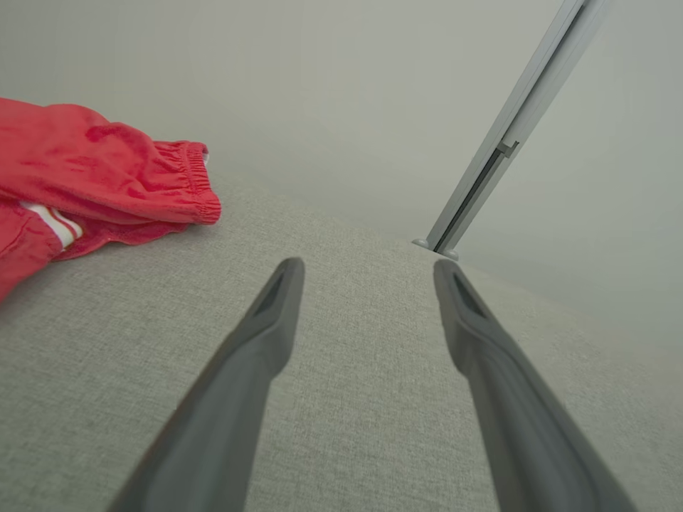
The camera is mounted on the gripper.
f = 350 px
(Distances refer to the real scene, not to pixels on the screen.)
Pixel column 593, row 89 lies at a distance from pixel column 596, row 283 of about 436 millimetres.
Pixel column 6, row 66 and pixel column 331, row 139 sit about 630 millimetres from each other.
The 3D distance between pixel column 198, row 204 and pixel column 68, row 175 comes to 82 millimetres.
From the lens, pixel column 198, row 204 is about 280 millimetres away.
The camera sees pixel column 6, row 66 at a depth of 673 millimetres.
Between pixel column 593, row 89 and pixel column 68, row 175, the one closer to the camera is pixel column 68, row 175.
